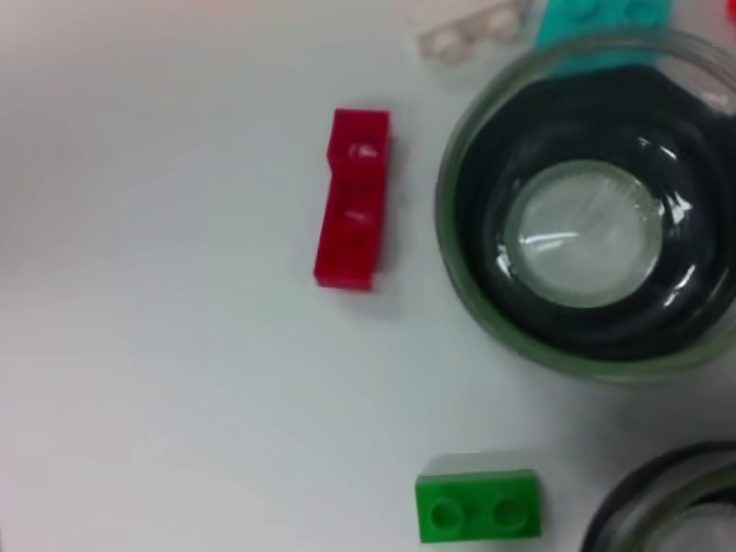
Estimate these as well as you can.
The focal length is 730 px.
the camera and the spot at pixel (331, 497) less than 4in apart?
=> No
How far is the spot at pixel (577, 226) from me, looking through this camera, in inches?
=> I'd estimate 8.0in.
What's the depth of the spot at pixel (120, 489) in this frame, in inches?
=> Approximately 8.5in.
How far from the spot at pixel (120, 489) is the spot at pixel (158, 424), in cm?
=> Around 2.2cm, point to point.
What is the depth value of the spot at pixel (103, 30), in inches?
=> I'd say 9.1in.
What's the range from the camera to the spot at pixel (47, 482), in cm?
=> The camera is 22.0cm from the spot at pixel (47, 482).
